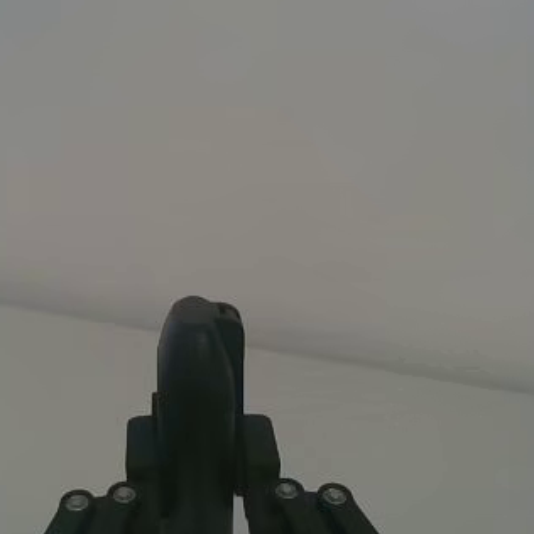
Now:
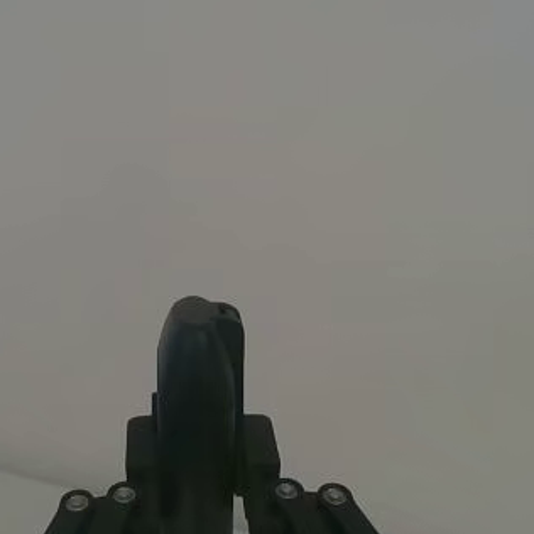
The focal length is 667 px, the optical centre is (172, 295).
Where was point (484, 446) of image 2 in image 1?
[392, 232]
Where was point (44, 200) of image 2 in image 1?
out of view
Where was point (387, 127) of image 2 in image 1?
out of view
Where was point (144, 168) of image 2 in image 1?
out of view
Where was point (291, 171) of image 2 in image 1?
out of view
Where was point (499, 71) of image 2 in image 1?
out of view
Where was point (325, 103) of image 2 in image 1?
out of view
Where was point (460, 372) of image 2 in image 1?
[373, 155]
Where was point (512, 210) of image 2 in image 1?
out of view
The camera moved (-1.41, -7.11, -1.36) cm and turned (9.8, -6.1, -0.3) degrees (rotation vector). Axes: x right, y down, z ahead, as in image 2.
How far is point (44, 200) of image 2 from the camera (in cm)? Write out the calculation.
Match in image 1: out of view, so can't triangulate
Depth ≈ 55.8 cm
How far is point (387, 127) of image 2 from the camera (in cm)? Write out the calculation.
Match in image 1: out of view, so can't triangulate
Depth ≈ 43.7 cm
